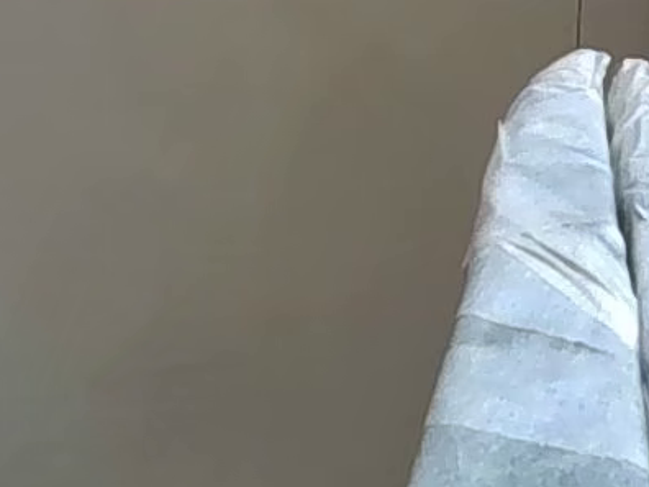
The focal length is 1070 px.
**Estimate, in the real 3D scene, the distance from the spot at column 364, row 122 to the spot at column 66, row 295. (in cm)**
Roughly 18.7 centimeters.

**Estimate, in the real 3D scene, the distance from the spot at column 471, row 72 to the spot at column 113, row 77. (in cm)**
Roughly 19.8 centimeters.

**Estimate, in the real 3D scene, the distance from the spot at column 40, row 325 to the spot at column 385, row 154. (in cm)**
Roughly 21.1 centimeters.

**I'd like the distance from the camera to the spot at column 66, row 295. (in cm)**
Roughly 61.8 centimeters.

**please estimate depth for the spot at column 320, row 348
(in cm)**
Roughly 74.1 centimeters.

**What depth does the camera see the spot at column 364, row 122 at, in cm?**
Roughly 60.1 centimeters.

**Check whether the distance from the camera to the spot at column 385, row 154 is below 27 centimeters. Yes or no?**
No.

